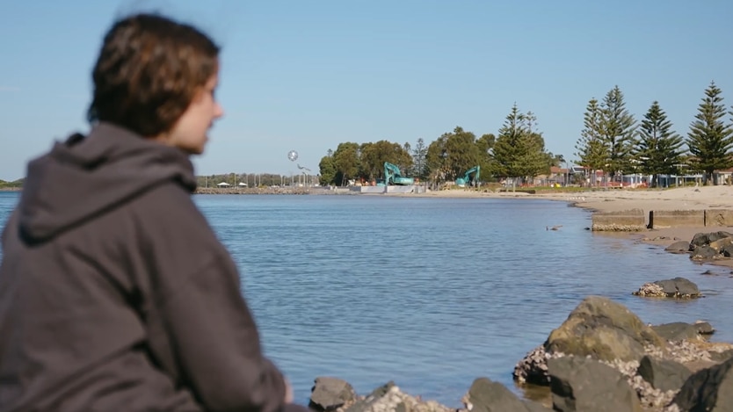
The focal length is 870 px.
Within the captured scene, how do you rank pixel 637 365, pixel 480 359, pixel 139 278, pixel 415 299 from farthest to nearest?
pixel 415 299
pixel 480 359
pixel 637 365
pixel 139 278

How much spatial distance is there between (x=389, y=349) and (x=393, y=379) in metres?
1.55

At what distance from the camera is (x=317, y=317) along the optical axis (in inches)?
456

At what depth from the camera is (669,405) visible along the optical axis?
5516 millimetres

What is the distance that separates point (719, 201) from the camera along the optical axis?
150 feet

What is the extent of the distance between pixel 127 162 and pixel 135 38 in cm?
23

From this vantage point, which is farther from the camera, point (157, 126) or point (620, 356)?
point (620, 356)

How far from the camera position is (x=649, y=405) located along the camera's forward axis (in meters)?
5.94

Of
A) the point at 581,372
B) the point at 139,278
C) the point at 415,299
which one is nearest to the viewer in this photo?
the point at 139,278

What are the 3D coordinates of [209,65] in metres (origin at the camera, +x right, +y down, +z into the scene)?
(-0.28, -0.25, 1.57)

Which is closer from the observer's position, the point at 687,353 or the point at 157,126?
the point at 157,126

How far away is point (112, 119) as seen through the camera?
152cm

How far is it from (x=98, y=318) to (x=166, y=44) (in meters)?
0.48

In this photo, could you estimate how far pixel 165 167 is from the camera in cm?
143

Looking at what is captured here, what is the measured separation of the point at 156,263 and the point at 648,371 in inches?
214

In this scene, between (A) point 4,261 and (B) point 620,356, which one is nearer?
(A) point 4,261

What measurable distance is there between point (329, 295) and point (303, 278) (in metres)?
3.06

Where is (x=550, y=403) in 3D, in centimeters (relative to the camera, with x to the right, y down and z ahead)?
(137, 147, 643)

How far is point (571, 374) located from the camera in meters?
5.56

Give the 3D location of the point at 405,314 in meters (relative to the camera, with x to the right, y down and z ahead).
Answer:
(0.53, 1.47, 11.80)

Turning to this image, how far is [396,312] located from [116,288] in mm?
10722

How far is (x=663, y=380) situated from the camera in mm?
6035

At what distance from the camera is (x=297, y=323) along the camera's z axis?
36.1 feet
